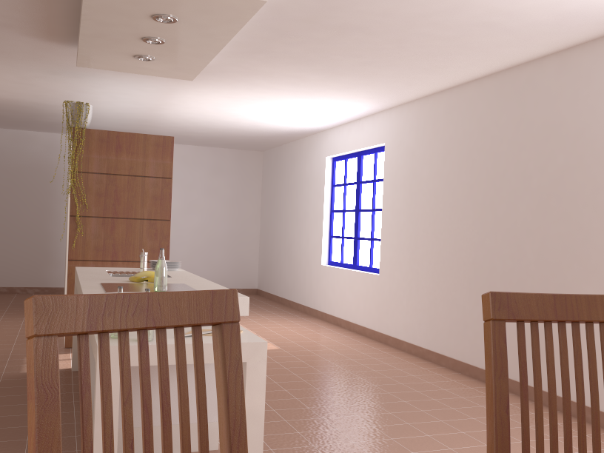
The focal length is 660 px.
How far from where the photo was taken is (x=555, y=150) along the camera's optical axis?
15.0 feet

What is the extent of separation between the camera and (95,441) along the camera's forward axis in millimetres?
2759

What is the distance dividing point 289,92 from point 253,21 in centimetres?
214

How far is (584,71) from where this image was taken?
14.3 feet

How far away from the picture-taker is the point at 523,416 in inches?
49.1

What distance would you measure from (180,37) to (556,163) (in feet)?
8.84

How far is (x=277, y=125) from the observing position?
8536 mm

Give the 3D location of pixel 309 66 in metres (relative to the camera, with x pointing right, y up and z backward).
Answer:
(0.07, 1.30, -5.40)

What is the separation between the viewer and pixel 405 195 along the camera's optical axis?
21.7 feet

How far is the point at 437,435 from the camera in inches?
149

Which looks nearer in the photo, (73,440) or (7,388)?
(73,440)

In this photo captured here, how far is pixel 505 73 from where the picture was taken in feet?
16.9

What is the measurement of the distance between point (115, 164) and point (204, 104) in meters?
1.55

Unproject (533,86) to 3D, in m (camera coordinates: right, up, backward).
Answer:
(1.72, 1.04, -4.83)

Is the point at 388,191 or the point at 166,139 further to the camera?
the point at 388,191

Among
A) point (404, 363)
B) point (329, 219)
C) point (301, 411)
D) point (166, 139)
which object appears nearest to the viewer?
point (301, 411)

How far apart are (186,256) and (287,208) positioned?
211 centimetres

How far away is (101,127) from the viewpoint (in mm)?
9530

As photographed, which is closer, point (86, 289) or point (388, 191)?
point (86, 289)

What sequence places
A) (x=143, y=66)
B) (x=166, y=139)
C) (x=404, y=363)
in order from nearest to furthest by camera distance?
1. (x=143, y=66)
2. (x=404, y=363)
3. (x=166, y=139)

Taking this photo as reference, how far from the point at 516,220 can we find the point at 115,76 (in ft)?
12.4

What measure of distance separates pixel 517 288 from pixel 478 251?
0.58m

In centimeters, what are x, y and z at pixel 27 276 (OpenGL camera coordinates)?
(-423, -77, -1028)
